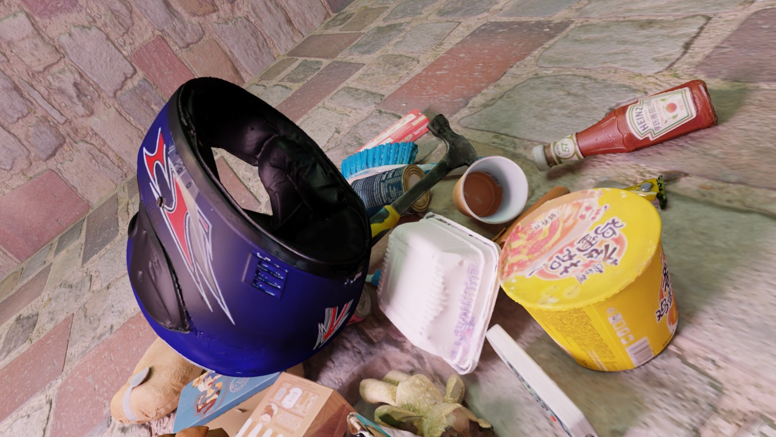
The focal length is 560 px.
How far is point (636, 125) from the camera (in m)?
0.65
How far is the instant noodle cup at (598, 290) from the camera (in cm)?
48.9
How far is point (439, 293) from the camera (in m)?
0.56
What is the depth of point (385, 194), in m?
0.83
